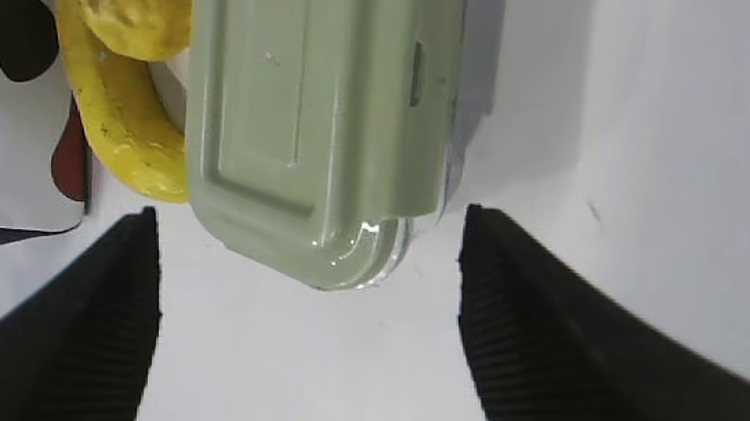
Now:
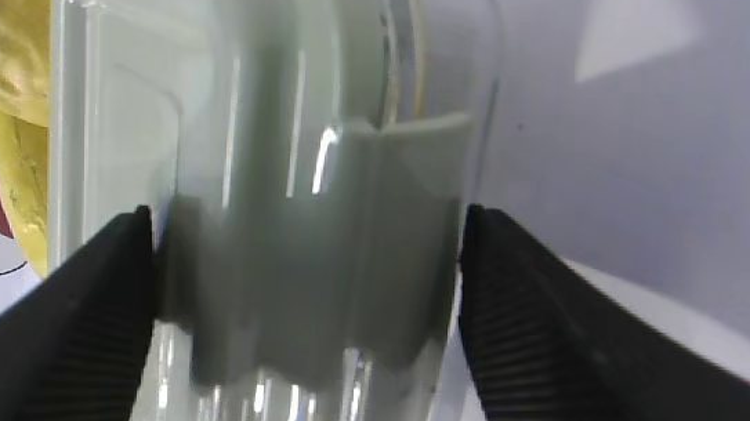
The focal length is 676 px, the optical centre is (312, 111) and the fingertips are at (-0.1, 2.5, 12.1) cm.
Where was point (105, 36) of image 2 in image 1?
out of view
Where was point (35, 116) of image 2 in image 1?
[142, 47]
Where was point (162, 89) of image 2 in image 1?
out of view
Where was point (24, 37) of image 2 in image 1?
out of view
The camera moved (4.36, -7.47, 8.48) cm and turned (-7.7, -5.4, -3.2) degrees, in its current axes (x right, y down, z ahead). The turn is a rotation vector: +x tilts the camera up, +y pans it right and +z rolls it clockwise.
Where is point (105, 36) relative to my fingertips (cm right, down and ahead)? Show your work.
Match in image 1: out of view, so can't triangulate
Estimated depth ≈ 12.9 cm
Right of the camera = (x − centre x) × depth / focal length = (105 − 312) × 12.9 / 676 = -4.0 cm
Down from the camera = (y − centre y) × depth / focal length = (36 − 111) × 12.9 / 676 = -1.4 cm
From the fingertips = (right, down, depth) − fingertips = (-4.0, -1.4, 12.9) − (-0.1, 2.5, 12.1) = (-3.9, -3.9, 0.8) cm
Between the fingers? no
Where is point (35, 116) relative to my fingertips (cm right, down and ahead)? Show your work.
Match in image 1: (142, 47)
Lens distortion: small
Corrected for the turn = (142, 47) rotated by (7.7, 5.4, 3.2) degrees = (212, -52)
Shift in x = 212 − 35 = 177 px
Pixels from centre = 212 − 312 = -100 px
Depth = (focal length × move right − pixels from centre × move ahead) / shift = (676 × 4.36 − (-100) × 8.48) / 177 = (2947.36 − (-848)) / 177 = 3795.36 / 177 = 21.4 cm
Right of the camera = (x − centre x) × depth / focal length = (35 − 312) × 21.4 / 676 = -8.8 cm
Down from the camera = (y − centre y) × depth / focal length = (116 − 111) × 21.4 / 676 = 0.2 cm
From the fingertips = (right, down, depth) − fingertips = (-8.8, 0.2, 21.4) − (-0.1, 2.5, 12.1) = (-8.7, -2.3, 9.3) cm
Between the fingers? no
